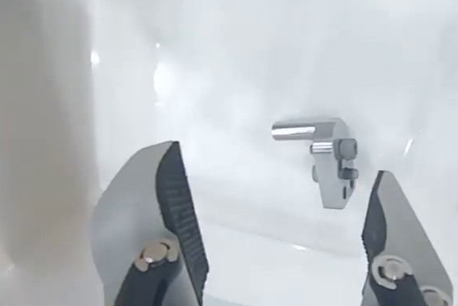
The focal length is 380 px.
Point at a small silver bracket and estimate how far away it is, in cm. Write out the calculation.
Position in the image: (329, 160)
Opposite edges: (301, 119), (353, 191)
Span in pixels = sqrt((353 - 301)**2 + (191 - 119)**2) = 89 px
Real span ~ 4.7 cm
Distance = focal length * real span / span in pixels = 380 * 4.7 / 89 = 20.1 cm
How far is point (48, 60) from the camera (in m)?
0.187
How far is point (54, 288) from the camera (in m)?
0.175
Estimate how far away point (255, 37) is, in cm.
17.4
